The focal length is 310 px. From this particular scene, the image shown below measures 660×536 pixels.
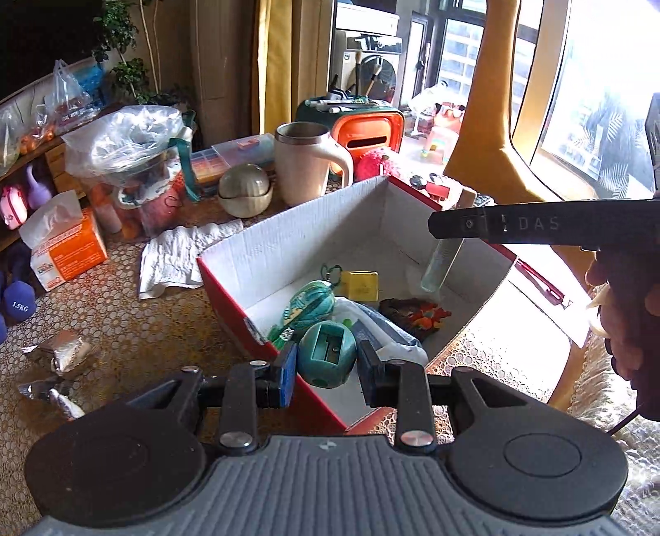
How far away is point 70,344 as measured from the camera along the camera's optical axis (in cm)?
25.5

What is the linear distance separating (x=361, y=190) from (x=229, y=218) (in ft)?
0.776

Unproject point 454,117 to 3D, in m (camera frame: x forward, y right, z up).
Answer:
(2.111, 1.036, 1.265)

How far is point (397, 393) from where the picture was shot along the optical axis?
0.098 m

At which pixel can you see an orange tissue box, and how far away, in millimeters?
(66,248), 345 millimeters

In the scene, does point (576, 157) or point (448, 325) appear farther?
point (576, 157)

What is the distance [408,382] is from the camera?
8.7cm

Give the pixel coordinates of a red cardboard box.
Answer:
[231, 297]

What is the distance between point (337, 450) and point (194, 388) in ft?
0.157

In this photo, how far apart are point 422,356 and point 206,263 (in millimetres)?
224

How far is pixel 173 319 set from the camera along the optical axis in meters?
0.352

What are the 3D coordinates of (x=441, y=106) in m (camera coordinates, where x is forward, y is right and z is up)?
(2.188, 0.962, 1.411)

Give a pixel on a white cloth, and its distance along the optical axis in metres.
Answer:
(182,252), 0.431 metres

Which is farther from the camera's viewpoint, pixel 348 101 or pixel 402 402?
pixel 348 101

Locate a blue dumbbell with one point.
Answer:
(19,305)

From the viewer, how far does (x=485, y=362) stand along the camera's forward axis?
0.333 metres

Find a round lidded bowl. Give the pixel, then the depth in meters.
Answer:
(246, 190), 0.448 meters

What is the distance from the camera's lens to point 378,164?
20.86 inches

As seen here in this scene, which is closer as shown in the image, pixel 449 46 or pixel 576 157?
pixel 576 157

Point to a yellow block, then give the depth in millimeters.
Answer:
(363, 285), 323 millimeters

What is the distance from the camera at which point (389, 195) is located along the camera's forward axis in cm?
42.3

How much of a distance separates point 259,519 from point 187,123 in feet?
1.824

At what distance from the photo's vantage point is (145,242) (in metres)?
0.449
